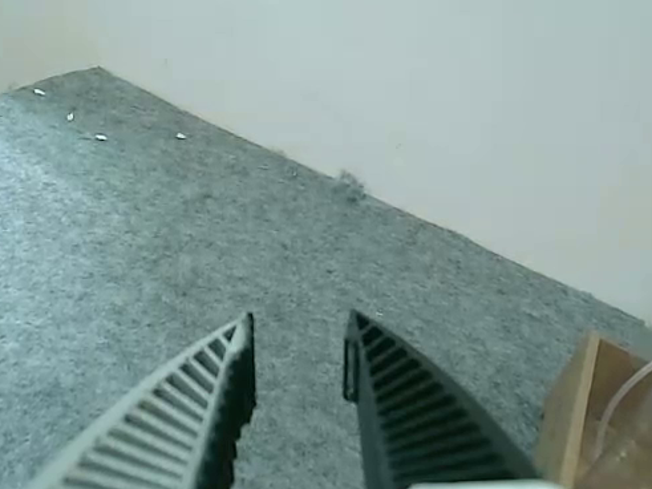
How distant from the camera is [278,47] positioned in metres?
0.533

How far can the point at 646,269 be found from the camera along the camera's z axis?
0.464 m

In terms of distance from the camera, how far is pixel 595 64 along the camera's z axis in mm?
414

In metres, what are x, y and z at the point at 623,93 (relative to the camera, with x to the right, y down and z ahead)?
(0.205, -0.104, 0.414)

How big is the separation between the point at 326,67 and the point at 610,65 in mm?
225

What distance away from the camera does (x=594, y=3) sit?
39.8 cm

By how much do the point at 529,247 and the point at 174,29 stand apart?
0.388m

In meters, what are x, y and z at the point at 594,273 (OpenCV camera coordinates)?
(0.217, 0.023, 0.488)

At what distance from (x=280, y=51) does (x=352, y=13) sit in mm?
80

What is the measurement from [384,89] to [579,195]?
0.579ft

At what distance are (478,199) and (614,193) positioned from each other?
4.05 inches

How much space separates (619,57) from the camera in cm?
40.5

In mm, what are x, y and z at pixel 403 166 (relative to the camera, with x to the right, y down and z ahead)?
(67, -68, 519)

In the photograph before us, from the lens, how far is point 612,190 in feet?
1.469

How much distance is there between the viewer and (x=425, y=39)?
46.5 cm

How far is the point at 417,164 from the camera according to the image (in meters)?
0.512

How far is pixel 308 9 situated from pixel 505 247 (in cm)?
26.4

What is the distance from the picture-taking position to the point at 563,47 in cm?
41.9
